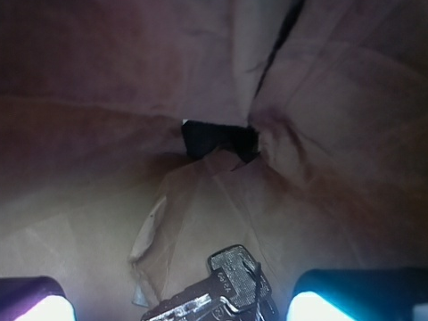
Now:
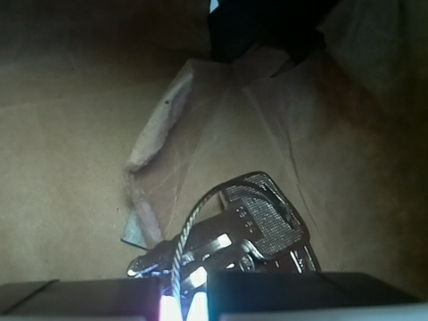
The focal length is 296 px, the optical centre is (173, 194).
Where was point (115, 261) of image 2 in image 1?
[129, 318]
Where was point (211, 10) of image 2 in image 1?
[184, 122]
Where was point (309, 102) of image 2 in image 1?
[260, 186]
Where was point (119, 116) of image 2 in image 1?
[124, 212]
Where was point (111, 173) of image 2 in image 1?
[121, 255]
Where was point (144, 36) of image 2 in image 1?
[137, 149]
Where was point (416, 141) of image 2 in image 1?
[338, 214]
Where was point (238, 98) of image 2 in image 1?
[209, 185]
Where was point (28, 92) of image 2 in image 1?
[61, 205]
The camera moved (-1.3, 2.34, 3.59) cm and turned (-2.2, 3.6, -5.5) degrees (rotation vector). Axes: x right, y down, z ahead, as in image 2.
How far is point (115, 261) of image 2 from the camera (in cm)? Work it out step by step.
In image 1: (129, 318)
Lens distortion: small
Corrected for the turn = (129, 318) rotated by (2.2, -3.6, 5.5) degrees = (99, 301)
Disparity in y = 301 - 261 = 40 px
Pixels from centre = 301 - 194 = 107 px
Depth = (focal length * move down - pixels from centre * move ahead) / disparity = (296 * 2.34 - 107 * 3.59) / 40 = (692.64 - 384.13) / 40 = 308.51 / 40 = 7.7 cm
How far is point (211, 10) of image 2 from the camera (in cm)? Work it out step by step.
In image 1: (184, 122)
Lens distortion: too large to triangulate
Estimated depth ~ 9.3 cm
